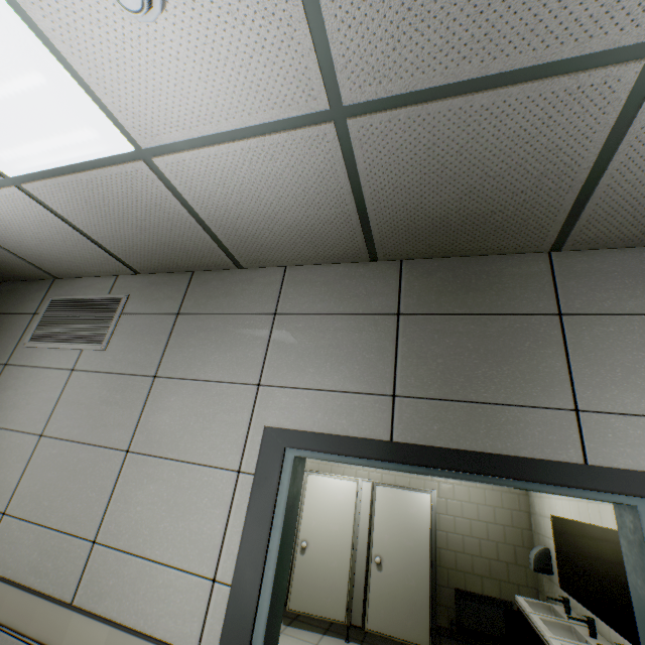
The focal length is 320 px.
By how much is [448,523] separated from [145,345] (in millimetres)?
5640

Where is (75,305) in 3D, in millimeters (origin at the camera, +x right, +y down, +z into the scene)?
(-2158, -145, 2812)

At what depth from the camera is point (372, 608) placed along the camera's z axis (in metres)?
4.34

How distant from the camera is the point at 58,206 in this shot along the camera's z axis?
80.9 inches

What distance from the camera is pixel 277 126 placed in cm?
137

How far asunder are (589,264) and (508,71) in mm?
1173

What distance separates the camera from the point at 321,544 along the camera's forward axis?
4754 mm

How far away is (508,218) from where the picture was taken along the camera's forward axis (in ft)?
5.33

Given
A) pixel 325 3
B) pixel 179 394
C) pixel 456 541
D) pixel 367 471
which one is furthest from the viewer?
pixel 367 471

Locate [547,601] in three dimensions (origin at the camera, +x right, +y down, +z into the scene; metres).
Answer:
(3.10, 3.84, 4.44)

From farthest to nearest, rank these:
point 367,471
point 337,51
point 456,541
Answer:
point 367,471
point 456,541
point 337,51

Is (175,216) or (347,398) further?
(175,216)

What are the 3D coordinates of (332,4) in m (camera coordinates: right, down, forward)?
(0.03, -0.96, 0.98)

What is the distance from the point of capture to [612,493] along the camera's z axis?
1.30 m

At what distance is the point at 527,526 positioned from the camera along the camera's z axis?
516 cm

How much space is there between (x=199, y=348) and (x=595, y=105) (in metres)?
2.32

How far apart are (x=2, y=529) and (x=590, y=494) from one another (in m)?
3.28

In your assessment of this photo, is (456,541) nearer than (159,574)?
No

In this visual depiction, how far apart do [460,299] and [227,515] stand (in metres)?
1.73

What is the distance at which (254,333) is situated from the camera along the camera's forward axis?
85.0 inches

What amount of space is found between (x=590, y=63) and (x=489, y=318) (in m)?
1.09

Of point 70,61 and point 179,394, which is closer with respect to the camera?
point 70,61

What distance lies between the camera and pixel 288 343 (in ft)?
6.73
